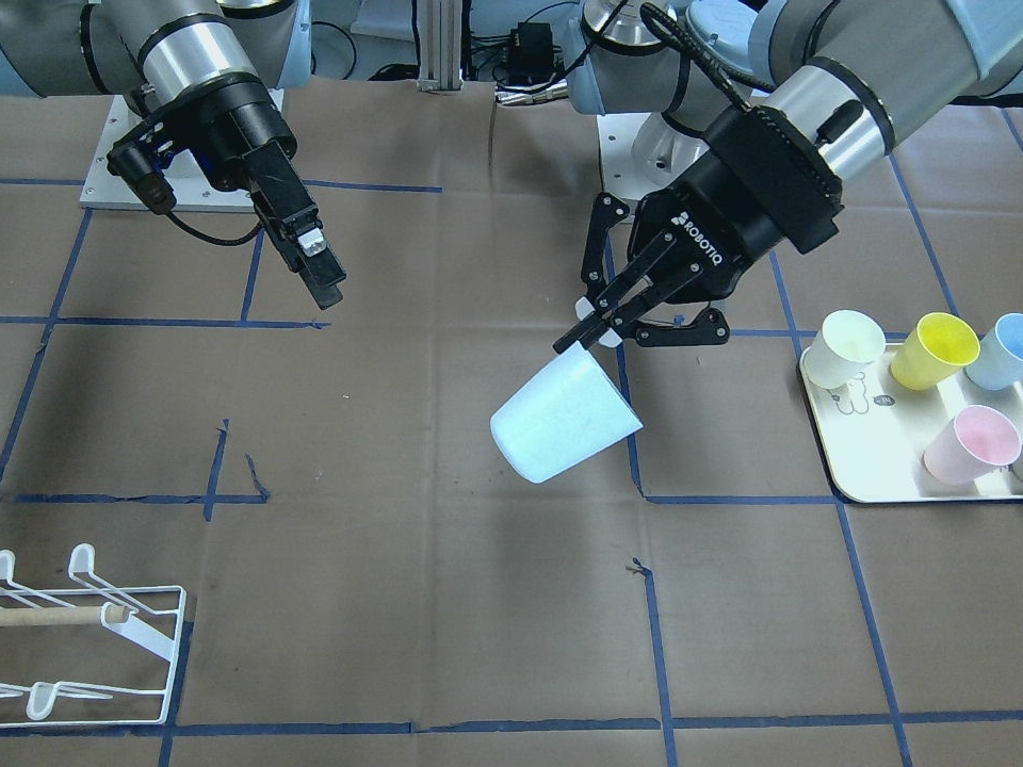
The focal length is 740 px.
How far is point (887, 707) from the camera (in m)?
0.77
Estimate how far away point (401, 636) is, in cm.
77.5
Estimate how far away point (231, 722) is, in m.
0.73
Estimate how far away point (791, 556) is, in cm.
83.6
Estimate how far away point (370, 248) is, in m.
1.03
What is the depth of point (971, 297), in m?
1.04
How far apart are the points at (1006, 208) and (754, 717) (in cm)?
89.1
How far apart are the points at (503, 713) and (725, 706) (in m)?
0.23
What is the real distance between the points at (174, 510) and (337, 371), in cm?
24.8
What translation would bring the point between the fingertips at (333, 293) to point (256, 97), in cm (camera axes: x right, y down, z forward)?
-5.0, -14.2, -3.6
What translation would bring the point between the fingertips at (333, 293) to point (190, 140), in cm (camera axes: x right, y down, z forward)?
-10.2, -11.3, -2.8
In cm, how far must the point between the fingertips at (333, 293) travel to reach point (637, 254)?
24.9
